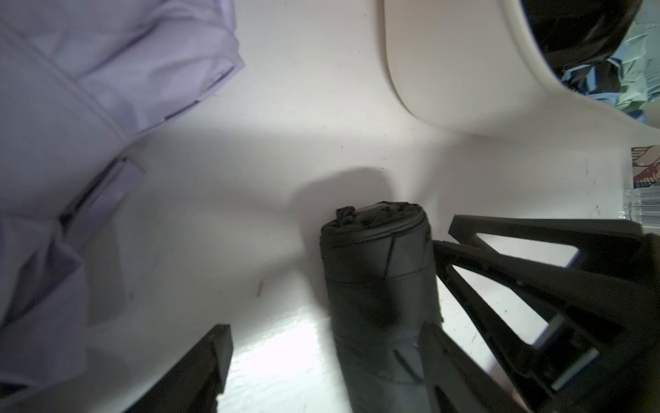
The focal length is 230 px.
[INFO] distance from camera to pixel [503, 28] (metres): 0.091
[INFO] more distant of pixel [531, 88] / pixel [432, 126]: pixel [432, 126]
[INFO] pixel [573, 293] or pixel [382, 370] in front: pixel [573, 293]
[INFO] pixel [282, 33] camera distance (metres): 0.121
